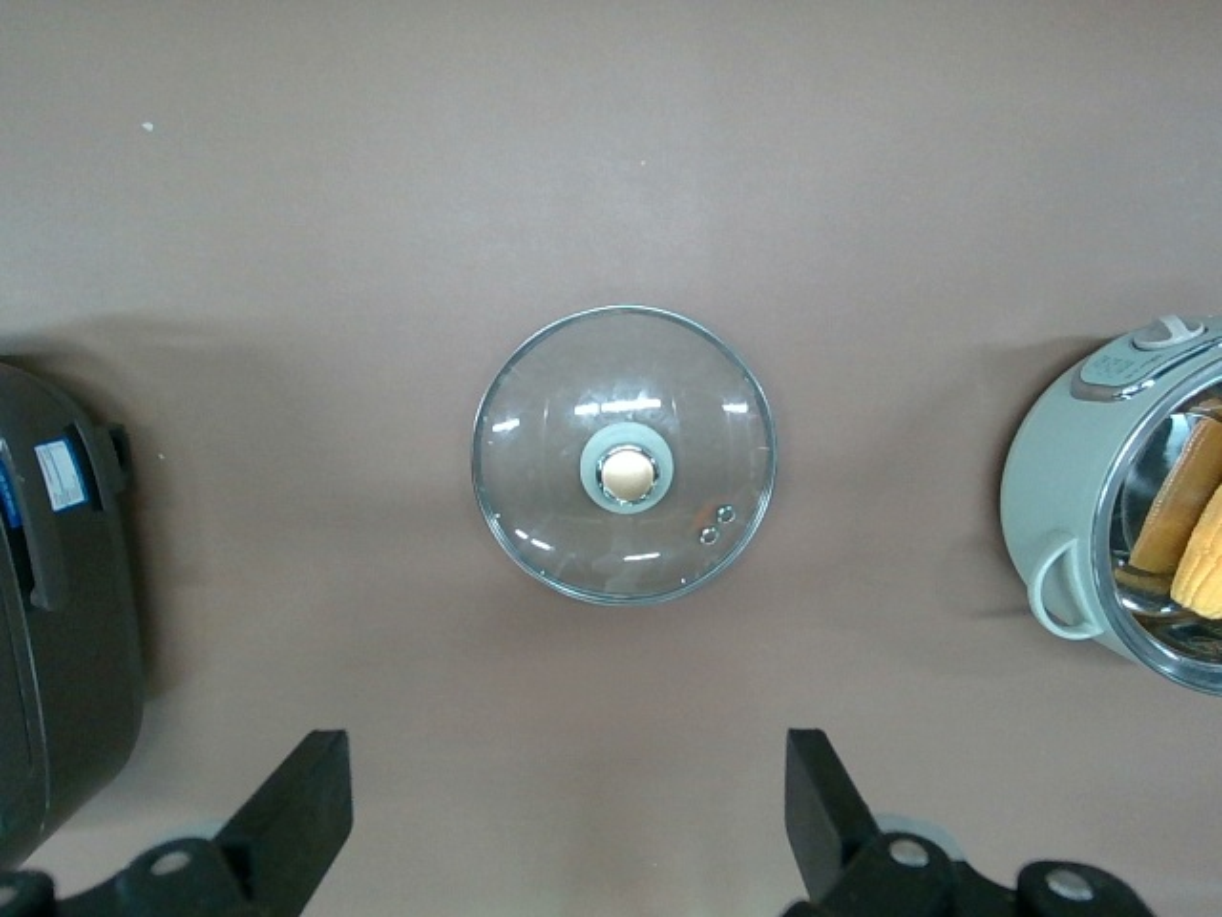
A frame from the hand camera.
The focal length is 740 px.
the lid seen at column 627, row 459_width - 24 centimetres
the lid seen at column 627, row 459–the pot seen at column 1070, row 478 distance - 30 centimetres
